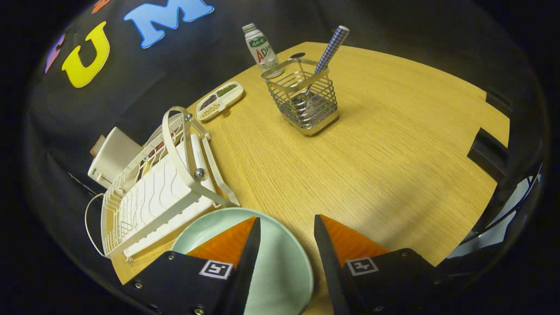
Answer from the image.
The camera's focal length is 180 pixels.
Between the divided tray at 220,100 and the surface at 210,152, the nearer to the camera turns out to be the surface at 210,152.
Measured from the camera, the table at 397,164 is eighteen centimetres away.
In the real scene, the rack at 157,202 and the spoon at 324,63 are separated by forty-one centimetres, point to point.
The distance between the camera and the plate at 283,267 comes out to fifteen centimetres.
